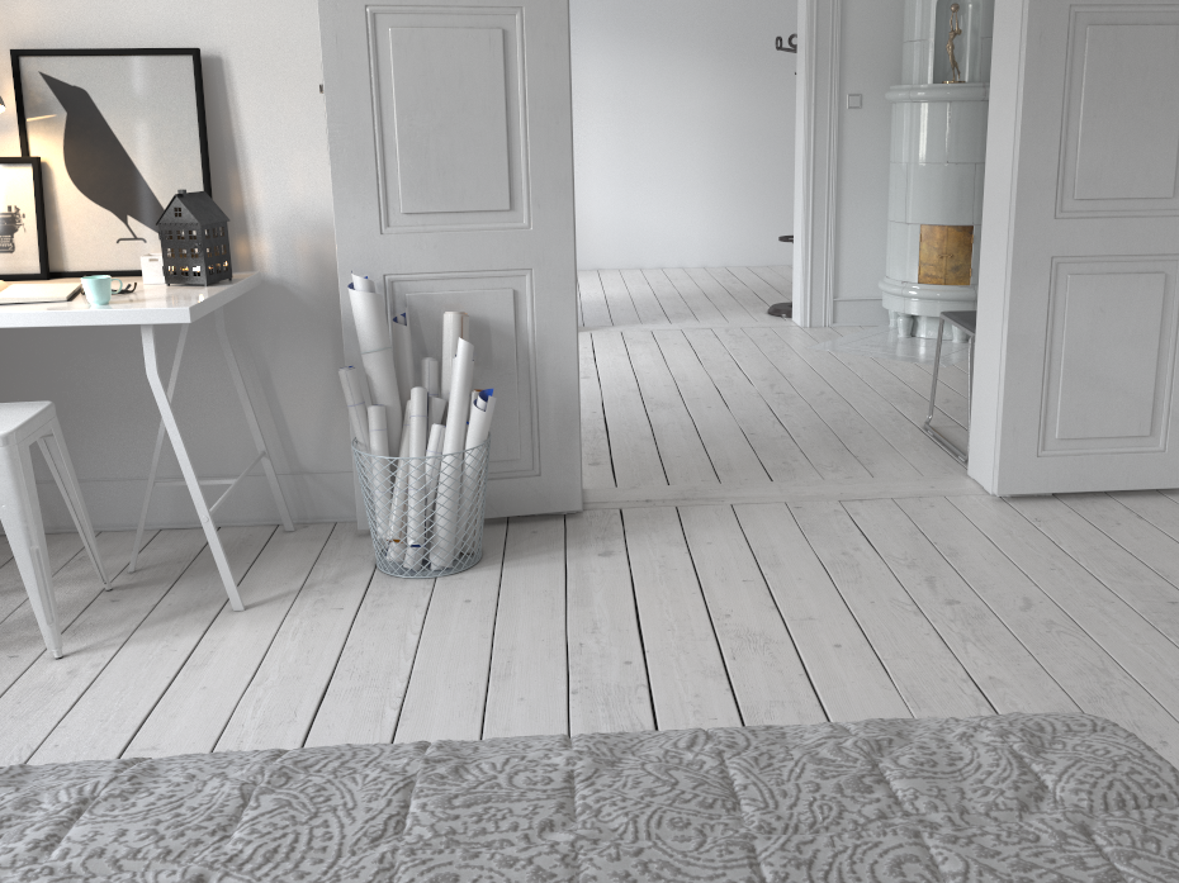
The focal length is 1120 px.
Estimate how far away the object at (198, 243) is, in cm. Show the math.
Edge pixels: (193, 191), (193, 285)
Actual size ≈ 24.8 cm
Size in pixels = 285 − 191 = 94 px
Depth = focal length × actual size / size in pixels = 1120 × 24.8 / 94 = 295.5 cm
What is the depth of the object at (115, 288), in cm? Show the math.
Edge pixels: (83, 284), (136, 287)
Actual size ≈ 13.4 cm
Size in pixels = √((136 − 83)² + (287 − 284)²) = 53 px
Depth = focal length × actual size / size in pixels = 1120 × 13.4 / 53 = 283.2 cm
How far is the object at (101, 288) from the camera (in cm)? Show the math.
Edge pixels: (82, 288), (121, 288)
Actual size ≈ 9.2 cm
Size in pixels = 121 − 82 = 39 px
Depth = focal length × actual size / size in pixels = 1120 × 9.2 / 39 = 264.2 cm
